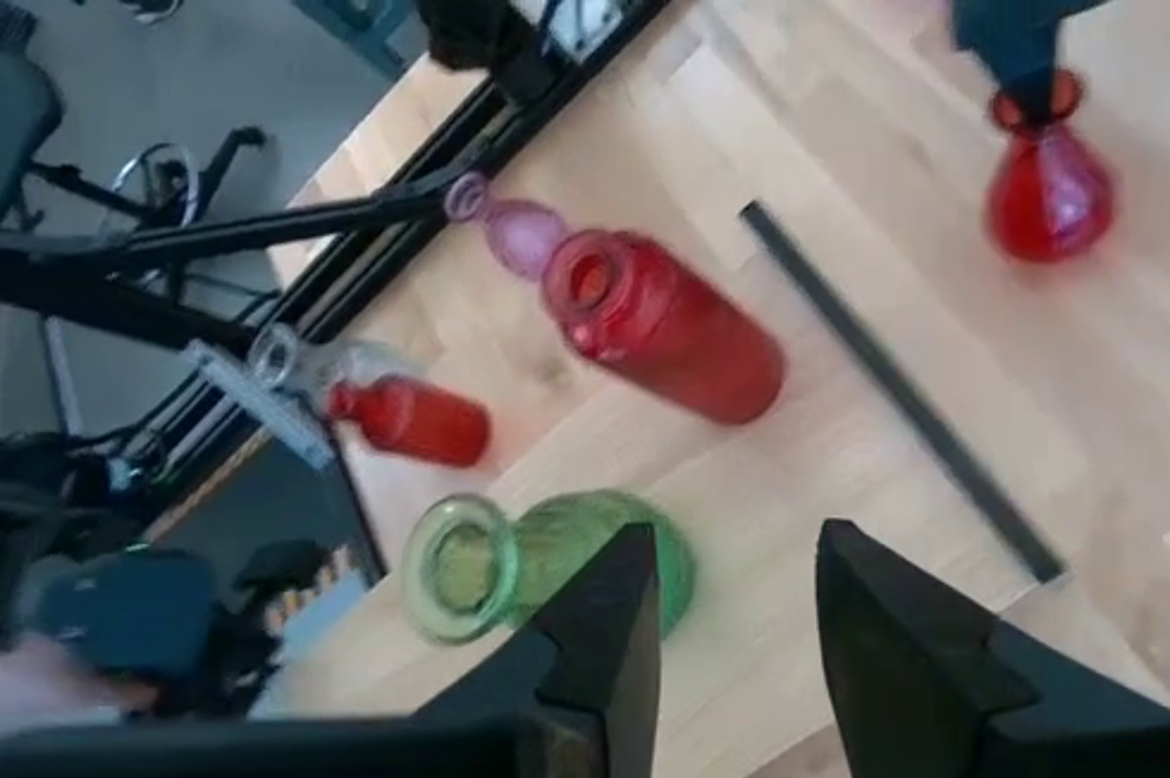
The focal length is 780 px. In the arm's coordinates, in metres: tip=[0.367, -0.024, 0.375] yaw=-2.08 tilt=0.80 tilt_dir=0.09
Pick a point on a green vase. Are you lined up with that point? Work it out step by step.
Green vase: pixel (488, 564)
Where the gripper would land, going straight down: (1024, 620)
Error right in the image ~ -0.140 m
Error up in the image ~ 0.013 m
Image right, in the arm's axes = (cos(yaw), sin(yaw)) = (cos(-2.08), sin(-2.08)) = (-0.487, -0.873)
Image up, in the arm's axes = (-sin(yaw), cos(yaw)) = (0.873, -0.487)
Move = error right * image right + error up * image up = -0.140 * (-0.487, -0.873) + 0.013 * (0.873, -0.487) = (0.080, 0.116) m
Target = tip + move = (0.367, -0.024) + (0.080, 0.116) = (0.447, 0.092) m
Distance to move = sqrt(0.080**2 + 0.116**2) = 0.141 m
Lined up (within 0.02 m)? 0.141 >= 0.02, so no
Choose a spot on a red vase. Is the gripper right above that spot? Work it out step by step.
Red vase: pixel (1051, 189)
Where the gripper would land, going straight down: (1024, 620)
Error right in the image ~ 0.044 m
Error up in the image ~ 0.223 m
Image right, in the arm's axes = (cos(yaw), sin(yaw)) = (cos(-2.08), sin(-2.08)) = (-0.487, -0.873)
Image up, in the arm's axes = (-sin(yaw), cos(yaw)) = (0.873, -0.487)
Move = error right * image right + error up * image up = 0.044 * (-0.487, -0.873) + 0.223 * (0.873, -0.487) = (0.173, -0.147) m
Target = tip + move = (0.367, -0.024) + (0.173, -0.147) = (0.540, -0.171) m
Distance to move = sqrt(0.173**2 + (-0.147)**2) = 0.227 m
Lined up (within 0.02 m)? 0.227 >= 0.02, so no
